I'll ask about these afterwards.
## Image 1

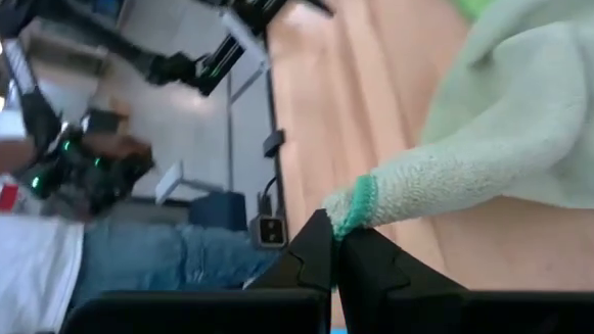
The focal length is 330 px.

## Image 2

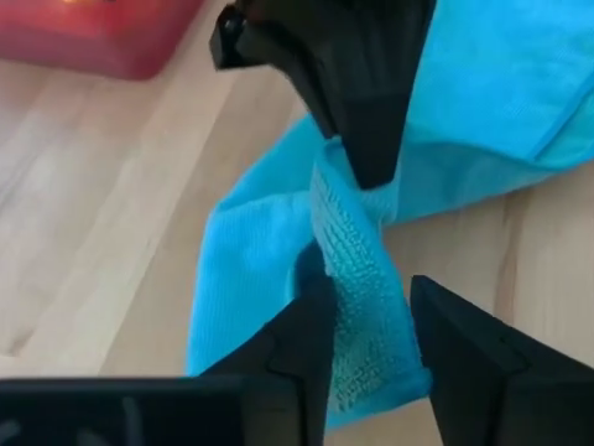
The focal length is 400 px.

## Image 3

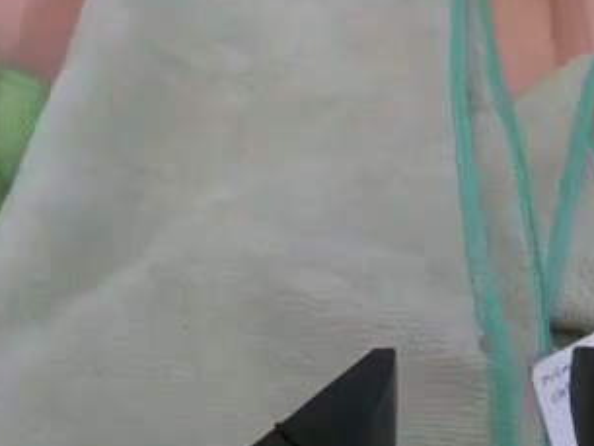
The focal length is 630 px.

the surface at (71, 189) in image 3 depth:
22.7 centimetres
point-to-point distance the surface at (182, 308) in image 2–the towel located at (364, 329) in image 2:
14.1 centimetres
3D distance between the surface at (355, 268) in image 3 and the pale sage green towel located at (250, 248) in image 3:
3.5 centimetres
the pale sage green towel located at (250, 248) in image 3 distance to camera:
21.8 centimetres
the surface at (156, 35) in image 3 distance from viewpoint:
28.8 centimetres
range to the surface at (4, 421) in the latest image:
18.0 centimetres
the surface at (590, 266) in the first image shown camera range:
22.6 centimetres
